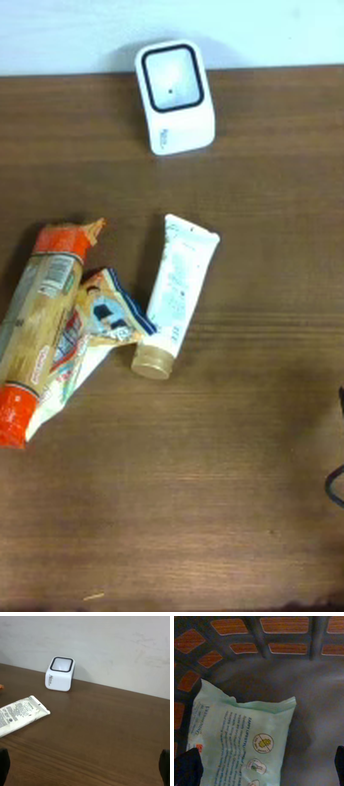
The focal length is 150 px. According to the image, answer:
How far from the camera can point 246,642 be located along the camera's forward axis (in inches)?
4.25

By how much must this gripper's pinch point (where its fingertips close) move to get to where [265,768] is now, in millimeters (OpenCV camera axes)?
(-1, 11, 7)

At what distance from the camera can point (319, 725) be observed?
4.44 inches

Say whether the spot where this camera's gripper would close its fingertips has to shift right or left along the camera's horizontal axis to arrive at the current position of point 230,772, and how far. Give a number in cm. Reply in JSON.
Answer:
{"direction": "left", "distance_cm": 2.5}

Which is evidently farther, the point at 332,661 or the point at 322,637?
the point at 332,661

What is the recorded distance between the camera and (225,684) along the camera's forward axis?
13.8 cm

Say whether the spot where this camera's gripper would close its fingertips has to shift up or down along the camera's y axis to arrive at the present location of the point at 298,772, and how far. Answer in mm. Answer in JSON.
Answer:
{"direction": "down", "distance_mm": 19}

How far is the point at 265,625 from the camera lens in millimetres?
88

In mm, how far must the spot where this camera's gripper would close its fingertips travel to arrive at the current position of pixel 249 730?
19

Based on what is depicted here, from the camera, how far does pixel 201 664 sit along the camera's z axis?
4.98 inches

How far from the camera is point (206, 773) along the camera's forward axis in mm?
107

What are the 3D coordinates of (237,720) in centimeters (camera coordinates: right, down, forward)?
(-1.4, 1.3, 10.2)

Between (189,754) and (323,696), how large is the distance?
98 mm

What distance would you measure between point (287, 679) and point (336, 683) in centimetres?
3.8

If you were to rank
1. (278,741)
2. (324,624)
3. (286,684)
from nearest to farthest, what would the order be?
(324,624) < (278,741) < (286,684)

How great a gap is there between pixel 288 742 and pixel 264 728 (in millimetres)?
30

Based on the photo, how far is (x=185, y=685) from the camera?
0.126 metres

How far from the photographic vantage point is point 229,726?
0.103m

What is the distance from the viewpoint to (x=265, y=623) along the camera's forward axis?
87 millimetres

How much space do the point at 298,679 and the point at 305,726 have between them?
3.7 cm

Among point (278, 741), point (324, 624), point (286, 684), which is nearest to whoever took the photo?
point (324, 624)

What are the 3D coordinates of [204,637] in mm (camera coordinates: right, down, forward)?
(-36, -43, 106)

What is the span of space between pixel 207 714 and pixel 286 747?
63 mm

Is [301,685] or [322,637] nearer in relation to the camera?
[322,637]

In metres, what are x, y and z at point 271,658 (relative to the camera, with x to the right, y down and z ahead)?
(0.010, -0.035, 0.124)

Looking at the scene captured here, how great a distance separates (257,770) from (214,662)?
0.091 m
